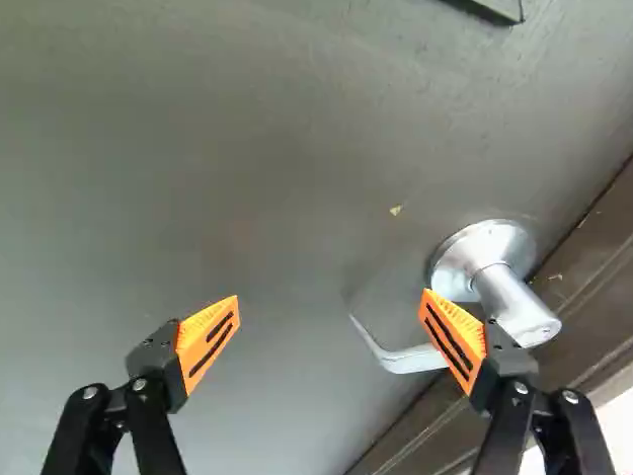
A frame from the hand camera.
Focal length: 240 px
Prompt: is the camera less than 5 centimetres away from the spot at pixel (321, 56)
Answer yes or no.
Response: no

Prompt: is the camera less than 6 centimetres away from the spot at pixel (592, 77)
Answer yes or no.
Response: no

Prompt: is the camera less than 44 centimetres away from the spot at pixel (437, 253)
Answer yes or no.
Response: yes

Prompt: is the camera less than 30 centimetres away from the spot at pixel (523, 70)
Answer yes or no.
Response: yes

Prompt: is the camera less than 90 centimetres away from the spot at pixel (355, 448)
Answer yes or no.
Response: yes

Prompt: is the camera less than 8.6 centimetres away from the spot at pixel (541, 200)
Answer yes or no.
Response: no

